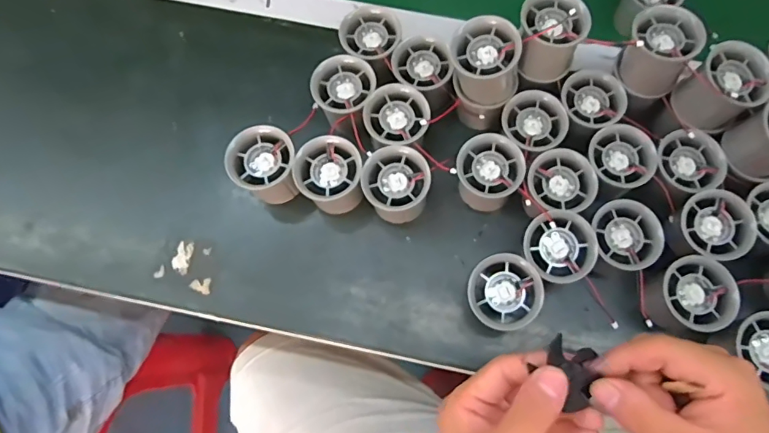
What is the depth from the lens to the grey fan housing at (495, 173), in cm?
43.4
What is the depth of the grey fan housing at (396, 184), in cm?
43.2
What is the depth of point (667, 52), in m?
0.39
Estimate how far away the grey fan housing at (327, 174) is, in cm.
43.2
